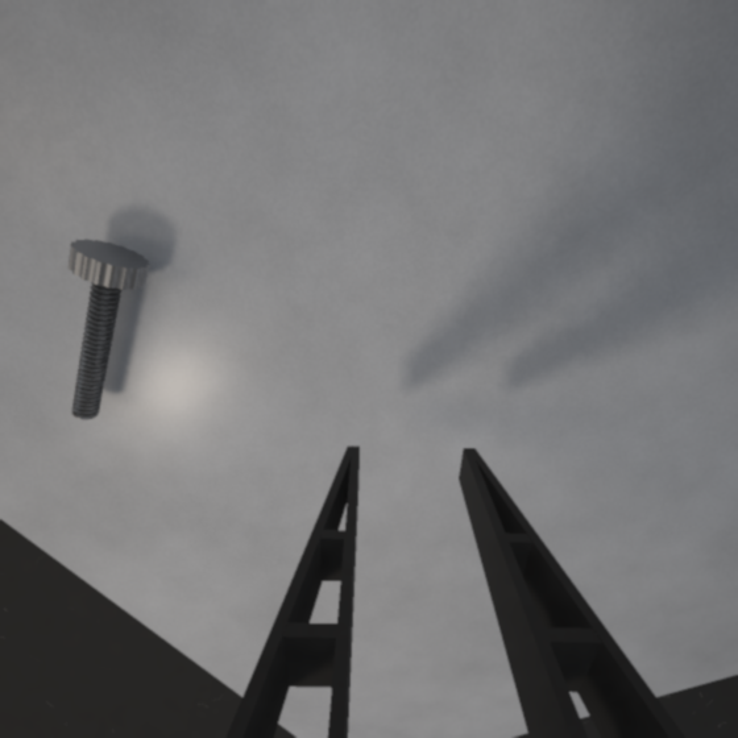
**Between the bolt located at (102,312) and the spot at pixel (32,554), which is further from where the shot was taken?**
The spot at pixel (32,554)

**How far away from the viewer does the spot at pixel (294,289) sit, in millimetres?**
About 94 mm

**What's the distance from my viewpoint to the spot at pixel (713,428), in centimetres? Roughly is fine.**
About 11 cm

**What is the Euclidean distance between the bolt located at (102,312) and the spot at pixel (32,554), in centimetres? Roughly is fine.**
About 11 cm

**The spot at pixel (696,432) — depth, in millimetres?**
About 113 mm

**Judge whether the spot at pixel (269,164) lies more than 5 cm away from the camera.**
Yes

